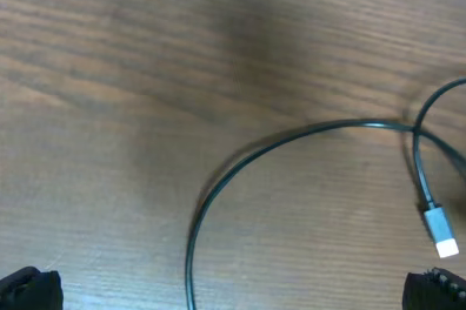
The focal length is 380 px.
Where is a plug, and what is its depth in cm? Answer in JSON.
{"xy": [438, 224], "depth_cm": 27.9}
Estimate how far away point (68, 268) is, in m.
0.242
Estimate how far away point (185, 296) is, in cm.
25.1
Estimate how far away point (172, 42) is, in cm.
27.8
